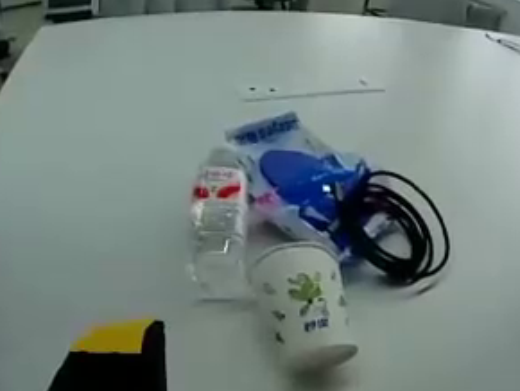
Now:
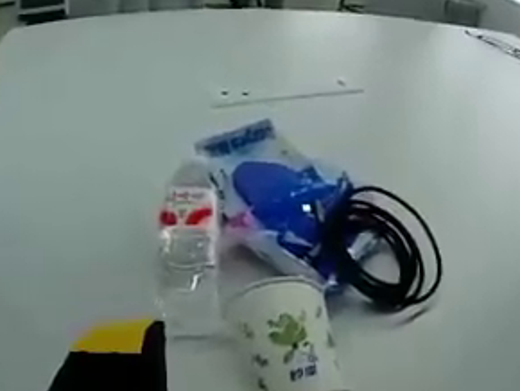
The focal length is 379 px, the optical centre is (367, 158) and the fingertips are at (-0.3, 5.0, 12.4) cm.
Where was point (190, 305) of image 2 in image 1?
[219, 269]
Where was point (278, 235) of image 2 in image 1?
[300, 210]
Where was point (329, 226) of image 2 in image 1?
[346, 205]
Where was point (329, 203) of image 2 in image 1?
[347, 185]
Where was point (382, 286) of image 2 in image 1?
[395, 260]
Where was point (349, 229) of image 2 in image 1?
[364, 210]
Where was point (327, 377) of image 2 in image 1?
[338, 331]
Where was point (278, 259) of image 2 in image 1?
[300, 231]
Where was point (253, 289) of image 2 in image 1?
[275, 252]
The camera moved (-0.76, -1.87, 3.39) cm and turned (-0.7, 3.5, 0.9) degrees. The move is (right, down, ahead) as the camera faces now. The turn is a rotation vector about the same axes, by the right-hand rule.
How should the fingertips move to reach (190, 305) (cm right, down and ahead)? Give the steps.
Same point in image 1: (219, 269)
Lens distortion: too large to triangulate
Estimated depth ≈ 23.5 cm
Right of the camera ≈ -12.6 cm
Down from the camera ≈ 10.6 cm
From the fingertips = (right, down, depth) - fingertips = (-12.6, 10.6, 23.5) - (-0.3, 5.0, 12.4) = (-12.3, 5.6, 11.1) cm
Would closing now pinch that exact spot? no
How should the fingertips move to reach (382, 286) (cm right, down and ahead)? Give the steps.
Same point in image 1: (395, 260)
Lens distortion: too large to triangulate
Estimated depth ≈ 30.3 cm
Right of the camera ≈ 1.3 cm
Down from the camera ≈ 10.7 cm
From the fingertips = (right, down, depth) - fingertips = (1.3, 10.7, 30.3) - (-0.3, 5.0, 12.4) = (1.6, 5.7, 17.9) cm
Would closing now pinch that exact spot? no
